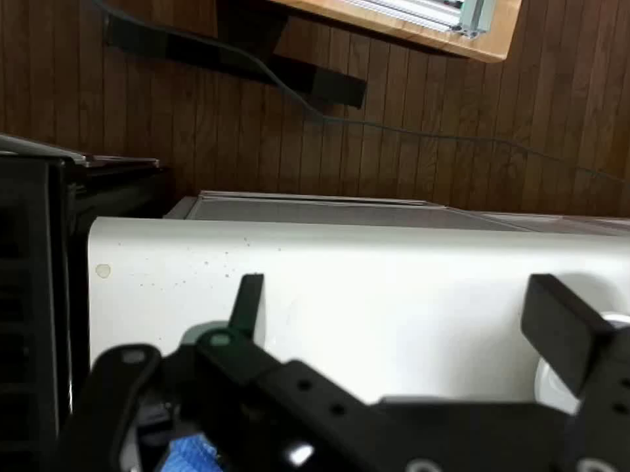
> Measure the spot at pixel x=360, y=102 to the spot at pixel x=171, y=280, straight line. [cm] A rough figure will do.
116 centimetres
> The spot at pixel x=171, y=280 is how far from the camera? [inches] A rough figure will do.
16 inches
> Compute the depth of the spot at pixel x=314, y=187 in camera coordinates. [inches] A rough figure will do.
58 inches
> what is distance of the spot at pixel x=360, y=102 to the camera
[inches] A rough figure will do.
57 inches
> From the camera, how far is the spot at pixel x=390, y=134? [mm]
1524 millimetres
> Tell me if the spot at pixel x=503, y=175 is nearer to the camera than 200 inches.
Yes
